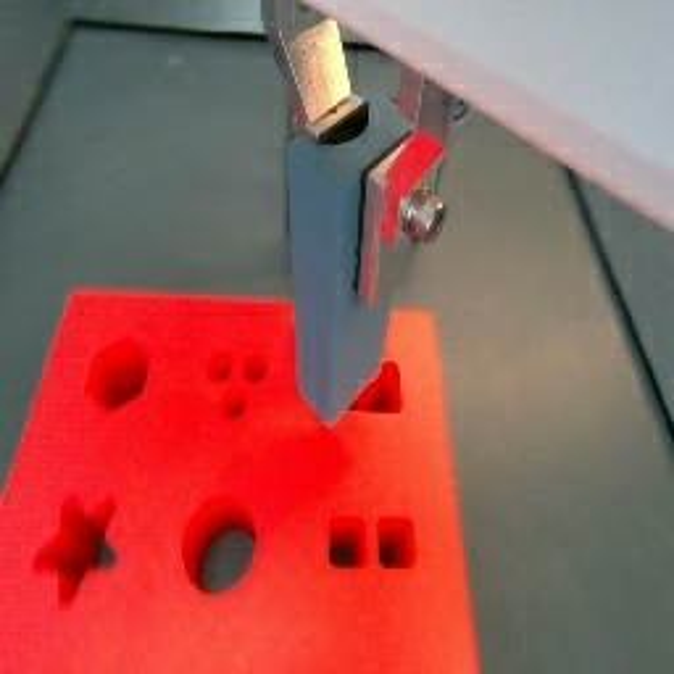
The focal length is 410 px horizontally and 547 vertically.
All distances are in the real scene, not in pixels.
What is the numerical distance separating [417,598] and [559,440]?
0.163 m

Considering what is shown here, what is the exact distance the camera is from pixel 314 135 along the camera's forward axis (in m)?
0.118

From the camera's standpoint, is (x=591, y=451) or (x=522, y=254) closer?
(x=591, y=451)

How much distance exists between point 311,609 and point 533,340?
0.241m

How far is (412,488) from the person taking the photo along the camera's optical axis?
219 millimetres

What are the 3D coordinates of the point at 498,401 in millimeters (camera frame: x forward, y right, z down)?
(304, 126, 34)

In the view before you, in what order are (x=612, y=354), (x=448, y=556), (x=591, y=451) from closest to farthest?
(x=448, y=556)
(x=591, y=451)
(x=612, y=354)

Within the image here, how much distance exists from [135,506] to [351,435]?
0.373ft

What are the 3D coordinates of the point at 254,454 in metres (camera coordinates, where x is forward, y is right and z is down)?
(0.220, -0.040, 0.046)

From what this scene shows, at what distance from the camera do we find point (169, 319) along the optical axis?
0.823 feet

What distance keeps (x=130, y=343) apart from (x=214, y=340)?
0.050 metres

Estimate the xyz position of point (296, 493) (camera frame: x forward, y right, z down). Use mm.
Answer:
(213, -17, 60)

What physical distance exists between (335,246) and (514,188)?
0.352 m

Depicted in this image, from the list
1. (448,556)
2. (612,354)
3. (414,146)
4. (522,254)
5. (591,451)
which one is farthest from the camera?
(522,254)

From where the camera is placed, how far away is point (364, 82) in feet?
1.514

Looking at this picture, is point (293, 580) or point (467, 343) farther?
point (467, 343)

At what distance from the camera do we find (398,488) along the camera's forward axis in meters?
0.219

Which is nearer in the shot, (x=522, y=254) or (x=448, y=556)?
(x=448, y=556)

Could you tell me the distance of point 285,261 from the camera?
34.4cm

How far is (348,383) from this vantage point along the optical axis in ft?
0.585

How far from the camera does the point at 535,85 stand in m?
0.061

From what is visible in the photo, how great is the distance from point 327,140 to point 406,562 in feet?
0.544

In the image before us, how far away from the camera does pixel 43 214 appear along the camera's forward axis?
343 millimetres
